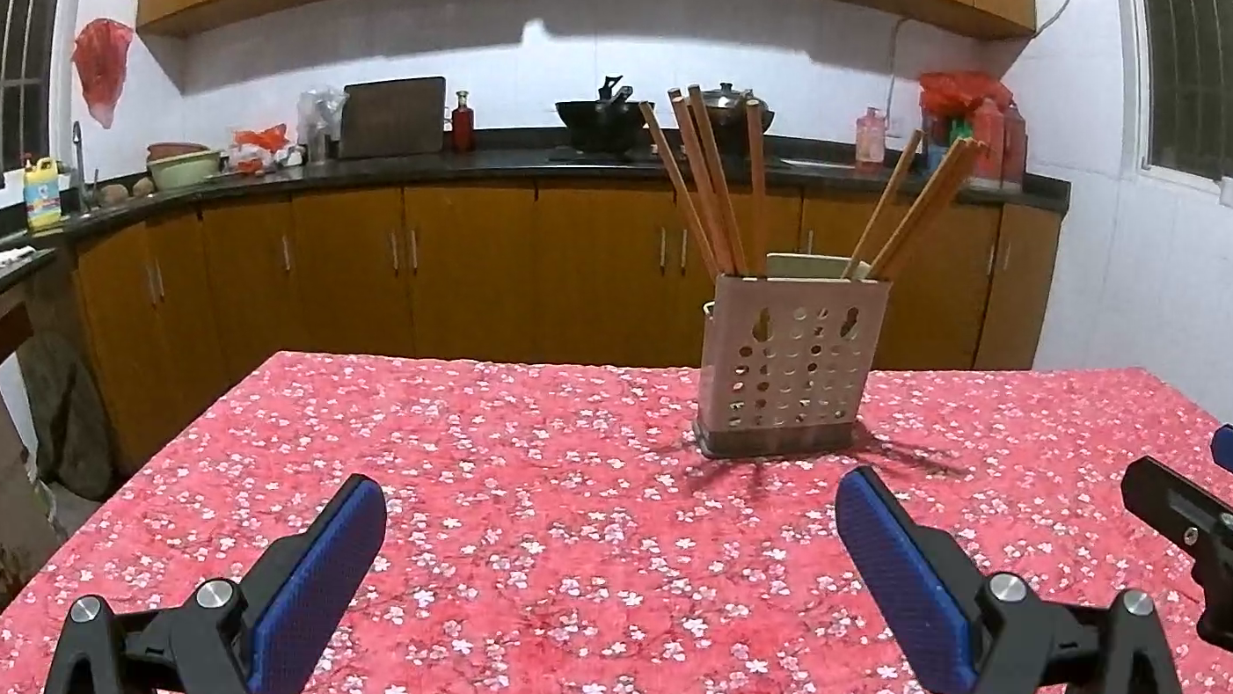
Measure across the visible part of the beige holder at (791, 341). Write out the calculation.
Actual span ≈ 15.8 cm
Opposite edges: (784, 455), (801, 255)
Span in pixels = √((801 - 784)² + (455 - 255)²) = 201 px
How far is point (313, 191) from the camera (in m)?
1.402
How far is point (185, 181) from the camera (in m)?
1.582
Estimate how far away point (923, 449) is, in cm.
40.2
